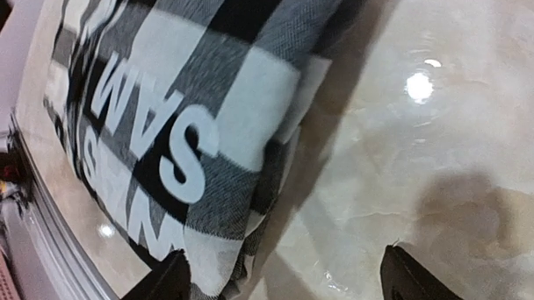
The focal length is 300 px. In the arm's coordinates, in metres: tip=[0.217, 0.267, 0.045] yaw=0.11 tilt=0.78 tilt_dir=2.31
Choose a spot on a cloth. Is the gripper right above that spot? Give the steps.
Cloth: pixel (204, 21)
Spot straight below the gripper: (327, 242)
Offset right in the image ≈ -0.034 m
Offset up in the image ≈ 0.095 m
Image right, in the arm's axes = (cos(yaw), sin(yaw)) = (cos(0.11), sin(0.11)) = (0.994, 0.110)
Image up, in the arm's axes = (-sin(yaw), cos(yaw)) = (-0.110, 0.994)
Move = offset right × image right + offset up × image up = -0.034 × (0.994, 0.110) + 0.095 × (-0.110, 0.994) = (-0.044, 0.091) m
New position = tip + move = (0.217, 0.267) + (-0.044, 0.091) = (0.173, 0.358) m
Distance to move = √((-0.044)² + 0.091²) = 0.101 m
Lined up (within 0.02 m)? 0.101 ≥ 0.02, so no
